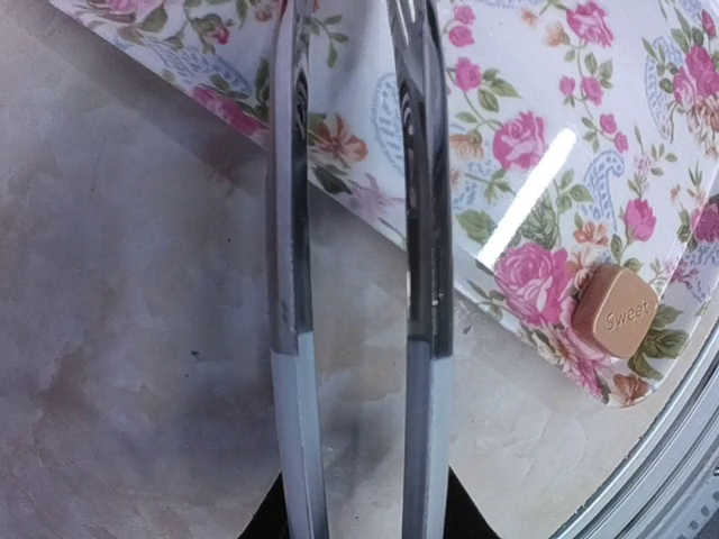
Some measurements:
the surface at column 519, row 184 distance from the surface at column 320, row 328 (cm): 6.7
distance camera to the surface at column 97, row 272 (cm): 9.7
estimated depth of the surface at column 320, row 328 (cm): 10.6
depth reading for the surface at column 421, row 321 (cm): 5.4
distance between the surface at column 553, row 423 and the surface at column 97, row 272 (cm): 15.2
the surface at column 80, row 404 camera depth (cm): 10.2
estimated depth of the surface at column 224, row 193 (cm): 9.8
